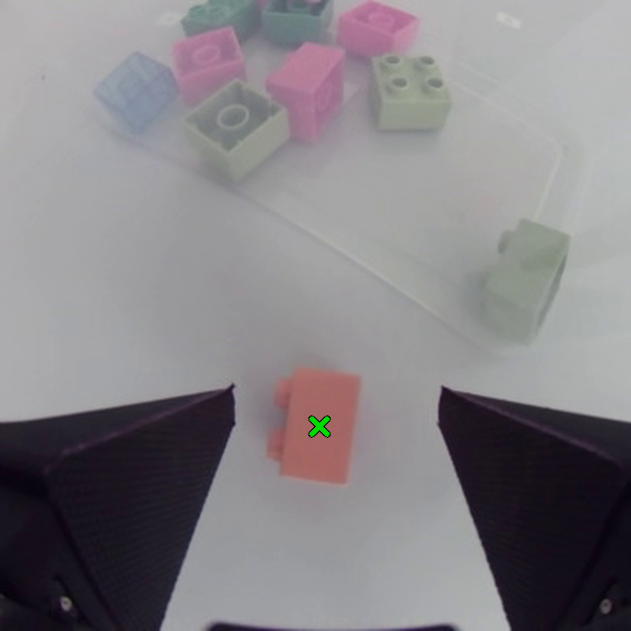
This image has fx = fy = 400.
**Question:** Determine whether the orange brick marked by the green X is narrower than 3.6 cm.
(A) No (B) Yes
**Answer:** B

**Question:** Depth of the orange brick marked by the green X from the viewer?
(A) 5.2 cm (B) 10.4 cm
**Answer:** B

